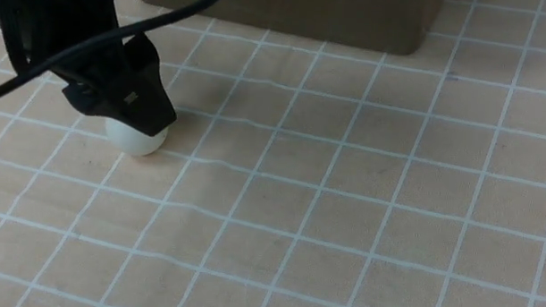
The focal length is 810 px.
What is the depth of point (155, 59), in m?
0.47
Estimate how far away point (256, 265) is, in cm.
48.4
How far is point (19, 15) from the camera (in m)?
0.40
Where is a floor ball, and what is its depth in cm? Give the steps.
Pixel: (135, 139)
Edges: (107, 135), (162, 143)
Size in the image = sqrt((162 - 107)^2 + (143 - 135)^2) = 56 px
Real size ≈ 3.7 cm
Distance = focal length * real size / size in the image = 810 * 3.7 / 56 = 53.5 cm
